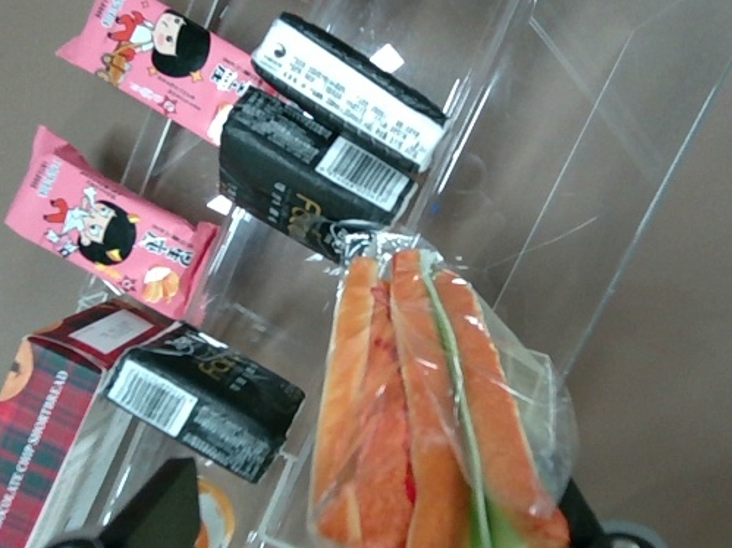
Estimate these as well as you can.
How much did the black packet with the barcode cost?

Can't tell from the photo.

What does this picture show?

It shows packaged snacks, including pink and black packets, a tartan shortbread box and a clear-wrapped sandwich, in and around a clear plastic rack.

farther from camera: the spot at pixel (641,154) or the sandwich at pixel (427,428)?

the spot at pixel (641,154)

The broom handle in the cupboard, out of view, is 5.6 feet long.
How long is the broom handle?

5.6 feet

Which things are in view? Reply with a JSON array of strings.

["pink snack packets", "black packets with barcodes", "tartan shortbread box", "sandwich in clear wrapping", "clear plastic rack"]

